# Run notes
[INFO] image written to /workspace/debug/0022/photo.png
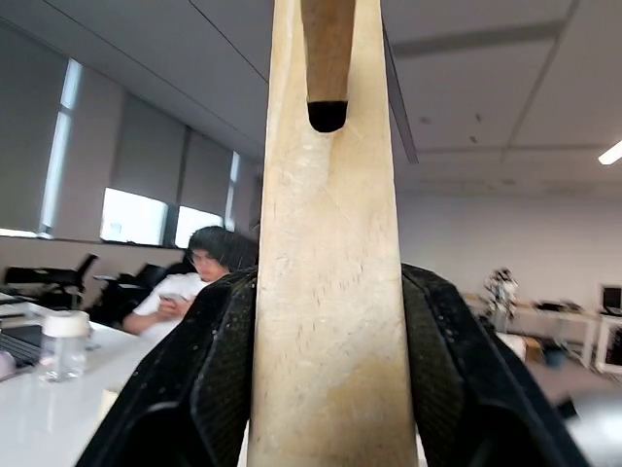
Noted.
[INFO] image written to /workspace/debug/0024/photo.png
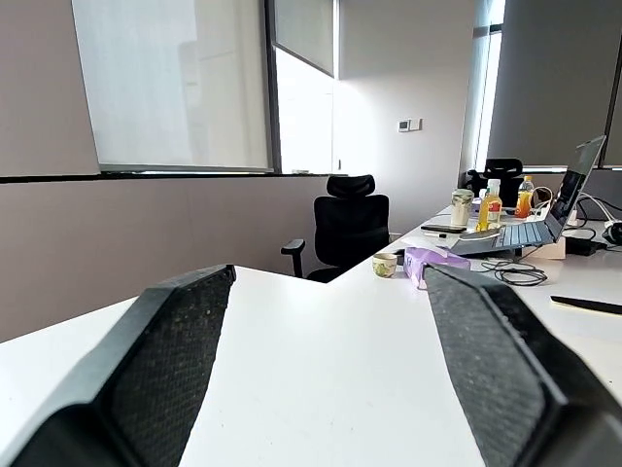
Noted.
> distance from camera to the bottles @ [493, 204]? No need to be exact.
1.01 meters
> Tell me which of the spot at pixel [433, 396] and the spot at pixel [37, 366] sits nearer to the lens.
the spot at pixel [433, 396]
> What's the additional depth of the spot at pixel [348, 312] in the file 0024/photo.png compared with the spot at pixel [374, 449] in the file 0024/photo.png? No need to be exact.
0.24 meters
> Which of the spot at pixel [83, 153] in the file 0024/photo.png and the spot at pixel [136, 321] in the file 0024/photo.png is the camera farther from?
the spot at pixel [83, 153] in the file 0024/photo.png
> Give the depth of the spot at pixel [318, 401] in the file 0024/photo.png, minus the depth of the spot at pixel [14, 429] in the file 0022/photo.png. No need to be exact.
-0.19 meters
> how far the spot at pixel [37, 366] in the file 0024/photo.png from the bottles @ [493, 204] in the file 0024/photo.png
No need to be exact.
1.17 meters
